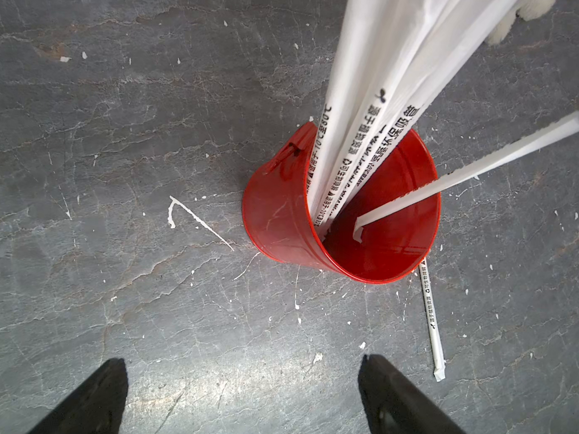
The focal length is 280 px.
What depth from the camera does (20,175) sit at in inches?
6.90

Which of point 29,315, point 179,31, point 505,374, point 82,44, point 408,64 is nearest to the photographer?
point 408,64

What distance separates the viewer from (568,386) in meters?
0.446

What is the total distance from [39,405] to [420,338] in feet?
1.164

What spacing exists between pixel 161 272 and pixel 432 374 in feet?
1.016

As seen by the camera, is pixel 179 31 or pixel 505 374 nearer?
pixel 179 31

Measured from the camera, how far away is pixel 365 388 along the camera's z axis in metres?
0.100

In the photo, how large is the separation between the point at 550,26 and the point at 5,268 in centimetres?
72.1

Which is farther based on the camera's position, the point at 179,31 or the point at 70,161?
the point at 179,31

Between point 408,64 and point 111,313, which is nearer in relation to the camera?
point 408,64

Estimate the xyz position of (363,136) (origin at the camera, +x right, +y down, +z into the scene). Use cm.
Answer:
(3.1, -3.3, 13.1)

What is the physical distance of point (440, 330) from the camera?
0.348 metres

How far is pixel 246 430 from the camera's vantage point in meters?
0.241

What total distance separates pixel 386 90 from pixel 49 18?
9.88 inches

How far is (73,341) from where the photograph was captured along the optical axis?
0.185 metres

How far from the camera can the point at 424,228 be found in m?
0.191

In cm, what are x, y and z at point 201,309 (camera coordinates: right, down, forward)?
(-7.5, 7.3, 22.9)

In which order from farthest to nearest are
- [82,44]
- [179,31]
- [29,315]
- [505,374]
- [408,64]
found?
1. [505,374]
2. [179,31]
3. [82,44]
4. [29,315]
5. [408,64]

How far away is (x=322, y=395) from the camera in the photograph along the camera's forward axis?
27.6 cm

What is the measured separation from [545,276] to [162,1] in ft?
1.813

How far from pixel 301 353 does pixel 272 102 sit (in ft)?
0.732

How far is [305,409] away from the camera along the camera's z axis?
26.7cm

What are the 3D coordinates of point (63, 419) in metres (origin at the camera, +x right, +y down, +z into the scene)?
(-0.055, 0.046, 0.060)
